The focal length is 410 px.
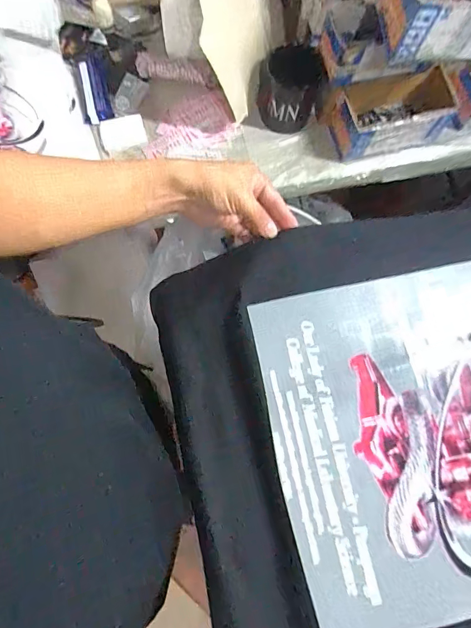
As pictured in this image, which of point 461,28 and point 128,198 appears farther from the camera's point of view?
point 461,28

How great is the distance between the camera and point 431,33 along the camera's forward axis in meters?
0.463

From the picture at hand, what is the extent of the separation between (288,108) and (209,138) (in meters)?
0.134

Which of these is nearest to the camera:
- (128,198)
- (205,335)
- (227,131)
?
(128,198)

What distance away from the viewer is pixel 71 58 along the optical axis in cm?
68.2

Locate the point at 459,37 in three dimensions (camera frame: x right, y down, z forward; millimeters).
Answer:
(253, -314, 469)

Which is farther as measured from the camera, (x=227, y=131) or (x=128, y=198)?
(x=227, y=131)

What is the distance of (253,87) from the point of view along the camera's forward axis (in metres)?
0.635

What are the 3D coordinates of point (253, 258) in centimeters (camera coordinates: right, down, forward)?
(1.9, -6.2, 44.6)

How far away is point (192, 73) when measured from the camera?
0.667m

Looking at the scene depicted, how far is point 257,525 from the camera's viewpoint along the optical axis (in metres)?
0.411

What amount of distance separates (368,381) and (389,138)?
1.280 feet

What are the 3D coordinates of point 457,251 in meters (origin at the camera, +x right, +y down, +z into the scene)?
(0.250, -0.071, 0.471)

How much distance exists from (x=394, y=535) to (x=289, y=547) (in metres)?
0.101

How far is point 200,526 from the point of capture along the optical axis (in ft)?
1.378

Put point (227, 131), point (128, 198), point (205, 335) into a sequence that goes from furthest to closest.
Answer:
point (227, 131) > point (205, 335) > point (128, 198)

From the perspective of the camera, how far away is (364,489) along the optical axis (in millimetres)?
409

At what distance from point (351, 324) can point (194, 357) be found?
6.90 inches

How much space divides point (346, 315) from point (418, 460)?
0.527ft

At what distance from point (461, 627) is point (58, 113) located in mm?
843

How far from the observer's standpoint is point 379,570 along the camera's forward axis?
1.299 feet

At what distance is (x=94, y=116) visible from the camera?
2.160ft
